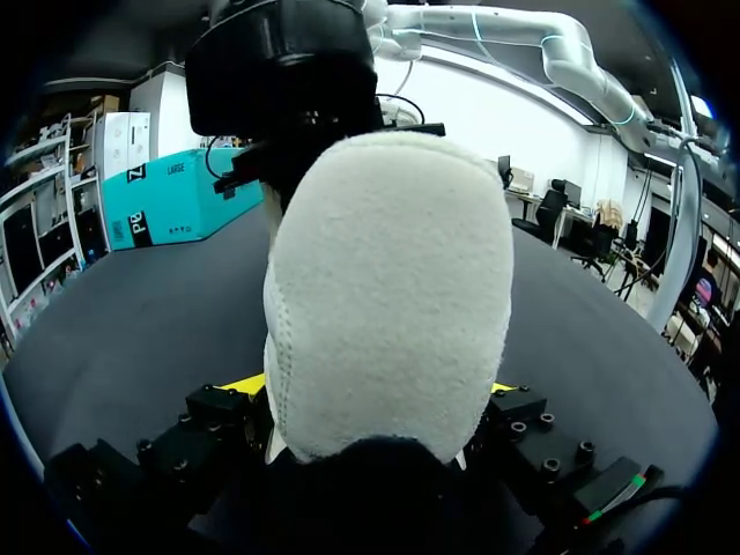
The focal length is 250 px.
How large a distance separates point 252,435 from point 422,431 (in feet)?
0.19

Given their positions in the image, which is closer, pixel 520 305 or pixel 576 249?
pixel 520 305

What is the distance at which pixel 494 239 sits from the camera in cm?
4.9

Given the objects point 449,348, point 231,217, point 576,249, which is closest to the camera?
point 449,348

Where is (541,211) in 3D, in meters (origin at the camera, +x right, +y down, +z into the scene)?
(2.097, -0.874, 2.301)

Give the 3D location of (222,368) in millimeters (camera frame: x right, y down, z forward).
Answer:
(-93, 54, 130)

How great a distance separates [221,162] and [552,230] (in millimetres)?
3316

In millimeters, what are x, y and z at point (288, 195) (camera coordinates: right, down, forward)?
(-43, -48, 122)

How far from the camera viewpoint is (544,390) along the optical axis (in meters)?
0.12

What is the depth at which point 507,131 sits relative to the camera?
262.2 cm

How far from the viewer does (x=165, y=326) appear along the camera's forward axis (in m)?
0.15

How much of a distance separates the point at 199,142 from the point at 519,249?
385.2 cm

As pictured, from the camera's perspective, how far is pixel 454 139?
272.3 cm

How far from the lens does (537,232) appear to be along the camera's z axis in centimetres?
236.7

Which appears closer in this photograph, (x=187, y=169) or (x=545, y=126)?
(x=187, y=169)

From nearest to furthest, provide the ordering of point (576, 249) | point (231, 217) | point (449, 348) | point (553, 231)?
point (449, 348), point (231, 217), point (553, 231), point (576, 249)

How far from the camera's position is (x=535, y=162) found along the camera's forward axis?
282.3cm

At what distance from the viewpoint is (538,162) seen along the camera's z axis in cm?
281.9

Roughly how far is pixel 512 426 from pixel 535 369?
0.12 m

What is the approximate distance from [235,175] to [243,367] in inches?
4.53

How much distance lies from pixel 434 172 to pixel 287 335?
49 mm

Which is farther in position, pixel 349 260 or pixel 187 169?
pixel 187 169

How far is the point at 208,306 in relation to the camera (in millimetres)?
185
